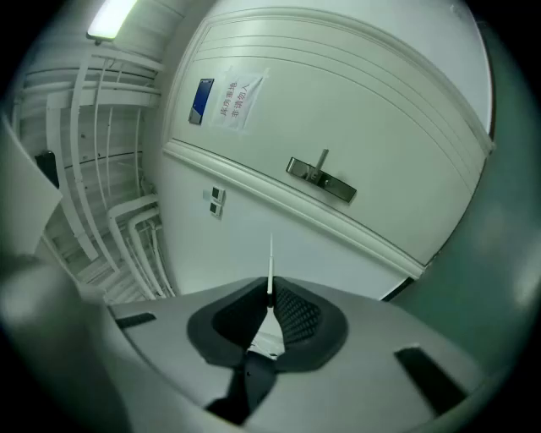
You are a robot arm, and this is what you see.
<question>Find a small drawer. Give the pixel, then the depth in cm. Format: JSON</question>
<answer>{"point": null, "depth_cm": null}</answer>
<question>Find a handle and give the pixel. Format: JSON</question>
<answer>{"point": [321, 179]}</answer>
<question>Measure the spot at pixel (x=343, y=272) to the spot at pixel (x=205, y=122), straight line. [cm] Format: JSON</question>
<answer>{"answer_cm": 123.0}</answer>
